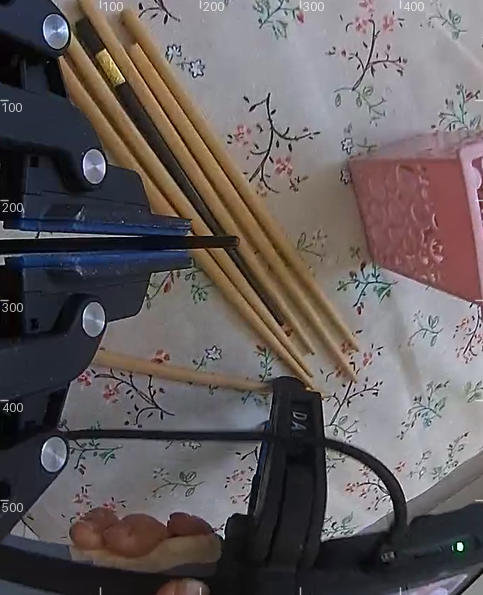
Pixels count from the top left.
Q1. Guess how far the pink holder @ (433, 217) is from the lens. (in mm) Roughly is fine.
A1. That's 176mm.

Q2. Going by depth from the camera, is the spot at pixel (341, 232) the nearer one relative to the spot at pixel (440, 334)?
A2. yep

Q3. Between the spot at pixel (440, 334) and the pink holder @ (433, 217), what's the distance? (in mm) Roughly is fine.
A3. The distance is about 143mm.

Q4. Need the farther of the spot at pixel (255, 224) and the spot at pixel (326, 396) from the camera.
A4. Looks like the spot at pixel (326, 396).

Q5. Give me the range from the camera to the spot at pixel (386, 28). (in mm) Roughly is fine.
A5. 214mm or so.

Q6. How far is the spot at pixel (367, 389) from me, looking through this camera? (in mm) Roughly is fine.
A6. Looks like 285mm.

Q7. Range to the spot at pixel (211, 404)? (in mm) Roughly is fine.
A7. The depth is 254mm.

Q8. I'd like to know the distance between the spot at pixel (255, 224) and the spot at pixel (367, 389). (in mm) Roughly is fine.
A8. 142mm or so.

